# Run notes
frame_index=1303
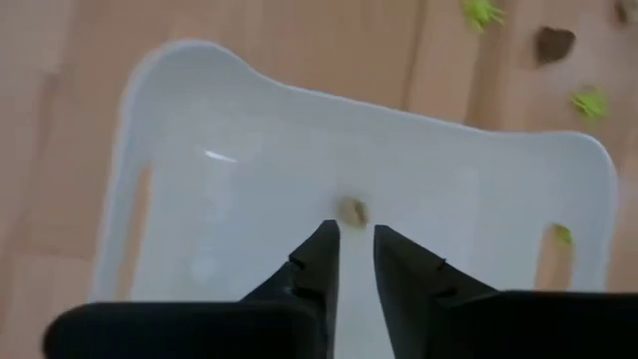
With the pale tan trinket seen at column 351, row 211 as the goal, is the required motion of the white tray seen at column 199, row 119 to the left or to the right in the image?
right

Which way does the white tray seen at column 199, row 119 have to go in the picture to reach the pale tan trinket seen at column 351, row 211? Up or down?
down

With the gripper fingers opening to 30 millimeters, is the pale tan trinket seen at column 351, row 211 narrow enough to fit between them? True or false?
True.

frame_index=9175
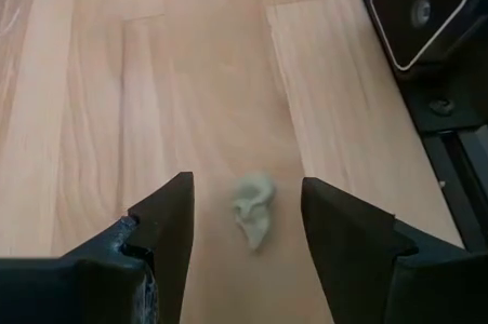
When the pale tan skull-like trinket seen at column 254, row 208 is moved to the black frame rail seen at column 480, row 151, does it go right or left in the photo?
right

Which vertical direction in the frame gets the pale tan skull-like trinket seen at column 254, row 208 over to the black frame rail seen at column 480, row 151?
up

